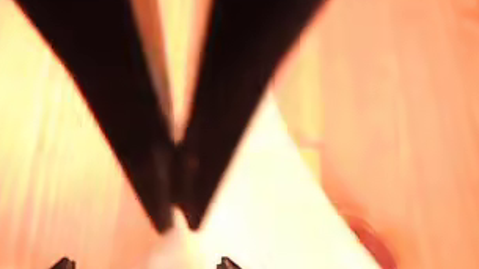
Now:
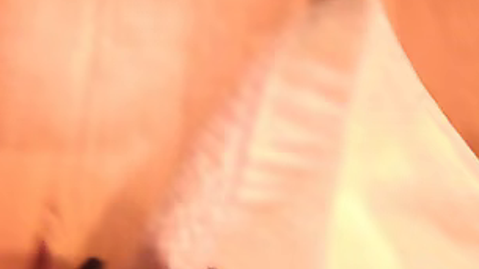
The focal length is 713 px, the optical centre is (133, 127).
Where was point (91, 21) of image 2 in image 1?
[40, 108]
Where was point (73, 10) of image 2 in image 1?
[23, 96]
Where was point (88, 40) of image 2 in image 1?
[37, 126]
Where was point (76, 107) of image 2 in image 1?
[22, 191]
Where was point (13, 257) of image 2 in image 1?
out of view
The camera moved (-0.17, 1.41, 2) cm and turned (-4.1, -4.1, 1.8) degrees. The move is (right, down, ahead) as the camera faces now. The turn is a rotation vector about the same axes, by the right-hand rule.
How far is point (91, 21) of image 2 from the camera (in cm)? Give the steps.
In image 1: (40, 108)
Lens distortion: small
Corrected for the turn = (40, 108) rotated by (4.1, 4.1, -1.8) degrees = (90, 59)
Shift in y = 59 − 21 = 38 px
Pixels from centre = 59 − 127 = -68 px
Depth = (focal length × move down − pixels from centre × move ahead) ÷ shift = (713 × 1.41 − (-68) × 2) ÷ 38 = (1005.33 − (-136)) ÷ 38 = 1141.33 ÷ 38 = 30.0 cm
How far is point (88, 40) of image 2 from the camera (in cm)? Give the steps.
In image 1: (37, 126)
Lens distortion: small
Corrected for the turn = (37, 126) rotated by (4.1, 4.1, -1.8) degrees = (88, 77)
Shift in y = 77 − 40 = 37 px
Pixels from centre = 77 − 127 = -50 px
Depth = (focal length × move down − pixels from centre × move ahead) ÷ shift = (713 × 1.41 − (-50) × 2) ÷ 37 = (1005.33 − (-100)) ÷ 37 = 1105.33 ÷ 37 = 29.9 cm
